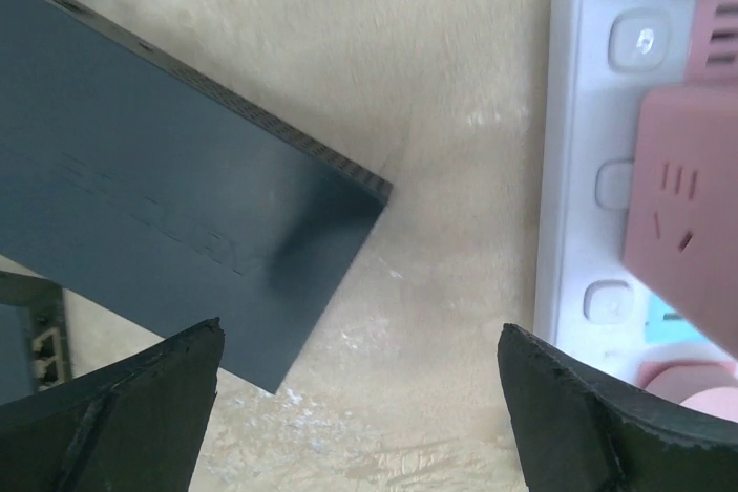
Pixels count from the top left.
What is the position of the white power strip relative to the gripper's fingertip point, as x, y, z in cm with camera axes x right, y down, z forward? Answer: (7.6, -8.6, -2.0)
